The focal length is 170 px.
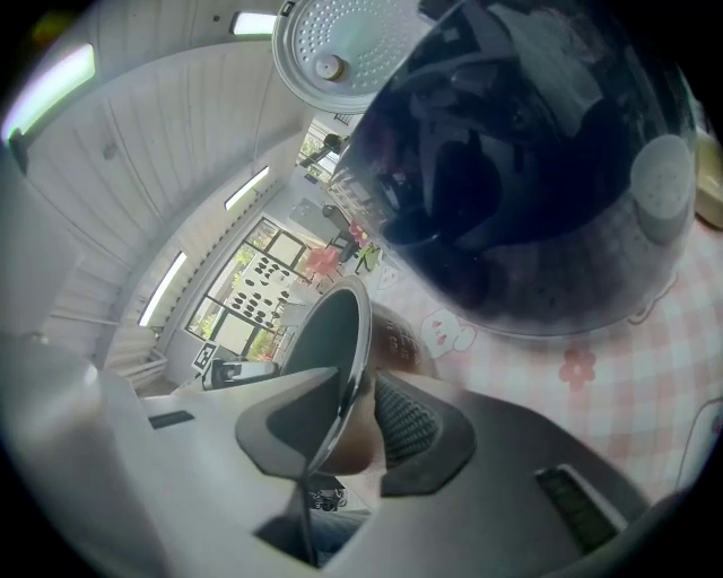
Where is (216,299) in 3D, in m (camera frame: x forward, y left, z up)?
(3.303, 3.360, -0.316)

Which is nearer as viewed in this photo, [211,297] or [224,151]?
[224,151]

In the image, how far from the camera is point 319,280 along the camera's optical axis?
4.12m

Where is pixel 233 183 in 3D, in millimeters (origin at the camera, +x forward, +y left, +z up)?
(2248, 2155, 1755)

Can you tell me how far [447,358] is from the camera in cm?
17.2

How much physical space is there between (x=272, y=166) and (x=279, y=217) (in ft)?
4.22

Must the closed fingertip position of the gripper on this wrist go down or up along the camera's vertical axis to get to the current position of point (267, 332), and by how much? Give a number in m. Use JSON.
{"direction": "down", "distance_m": 1.071}

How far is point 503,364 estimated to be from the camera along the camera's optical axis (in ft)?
0.39

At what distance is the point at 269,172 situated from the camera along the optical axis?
317.6 cm

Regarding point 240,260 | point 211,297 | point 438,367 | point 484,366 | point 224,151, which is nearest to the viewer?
point 484,366

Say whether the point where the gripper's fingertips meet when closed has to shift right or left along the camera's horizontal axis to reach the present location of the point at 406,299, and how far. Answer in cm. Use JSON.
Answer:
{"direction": "right", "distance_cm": 8.8}

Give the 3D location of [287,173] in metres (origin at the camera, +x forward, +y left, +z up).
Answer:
(4.045, 2.017, 3.158)

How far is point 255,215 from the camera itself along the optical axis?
3.82 m

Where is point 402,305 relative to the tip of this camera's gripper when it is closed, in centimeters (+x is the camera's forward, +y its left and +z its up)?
(18.5, -8.2, 2.0)

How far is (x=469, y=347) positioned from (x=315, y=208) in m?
4.96

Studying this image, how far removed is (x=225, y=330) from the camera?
129.75 inches

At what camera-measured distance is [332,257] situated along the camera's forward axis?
3675 mm

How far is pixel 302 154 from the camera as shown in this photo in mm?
3853

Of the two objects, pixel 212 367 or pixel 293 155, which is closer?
pixel 212 367

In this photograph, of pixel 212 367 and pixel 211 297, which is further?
pixel 211 297

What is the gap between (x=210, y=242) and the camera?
2.94 metres

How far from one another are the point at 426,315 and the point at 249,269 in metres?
4.61

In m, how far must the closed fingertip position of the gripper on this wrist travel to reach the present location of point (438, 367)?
0.13

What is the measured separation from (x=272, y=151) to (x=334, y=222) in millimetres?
2035

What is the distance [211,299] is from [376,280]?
4472 millimetres

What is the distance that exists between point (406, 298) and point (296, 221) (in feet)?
15.00

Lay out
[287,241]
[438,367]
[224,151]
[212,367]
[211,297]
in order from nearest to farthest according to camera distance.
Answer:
[438,367] < [212,367] < [224,151] < [211,297] < [287,241]
